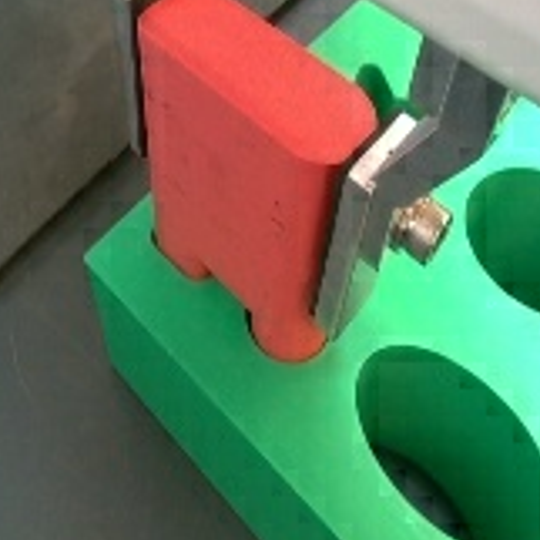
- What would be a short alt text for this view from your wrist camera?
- Red two-pronged piece in a green holed block
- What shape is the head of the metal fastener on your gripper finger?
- Roughly cylindrical
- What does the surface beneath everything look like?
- Plain, dark grey and smooth
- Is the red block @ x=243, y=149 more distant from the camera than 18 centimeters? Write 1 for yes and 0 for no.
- 0
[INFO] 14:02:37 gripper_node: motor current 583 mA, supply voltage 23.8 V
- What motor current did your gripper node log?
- 583 mA
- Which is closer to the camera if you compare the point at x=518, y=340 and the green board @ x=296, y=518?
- The green board @ x=296, y=518
